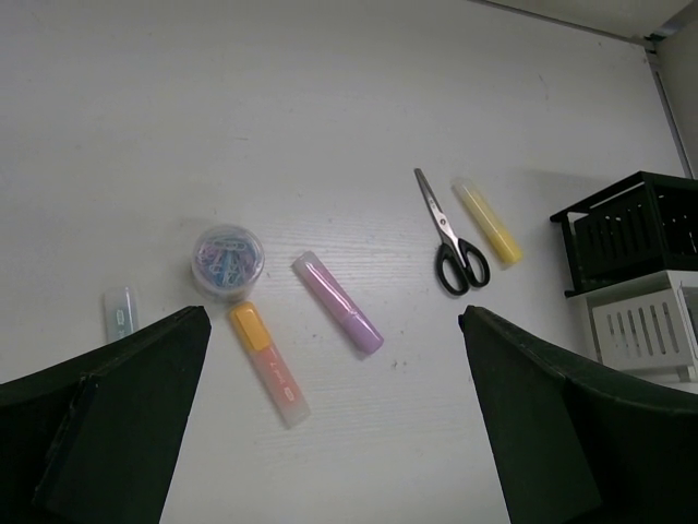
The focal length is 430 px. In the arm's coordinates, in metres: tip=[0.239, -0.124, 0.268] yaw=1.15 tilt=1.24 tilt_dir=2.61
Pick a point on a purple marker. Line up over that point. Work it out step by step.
Purple marker: at (311, 270)
Going straight down, the gripper lands at: (252, 377)
Error right in the picture ≈ 0.047 m
Error up in the picture ≈ 0.102 m
Picture right, in the arm's axes = (cos(yaw), sin(yaw)) = (cos(1.15), sin(1.15)) = (0.408, 0.913)
Picture up, in the arm's axes = (-sin(yaw), cos(yaw)) = (-0.913, 0.408)
Move = error right · picture right + error up · picture up = 0.047 · (0.408, 0.913) + 0.102 · (-0.913, 0.408) = (-0.074, 0.085) m
Target = tip + move = (0.239, -0.124) + (-0.074, 0.085) = (0.165, -0.039) m
Distance to move = √((-0.074)² + 0.085²) = 0.113 m
Lined up to begin with (within 0.02 m)? 0.113 ≥ 0.02, so no
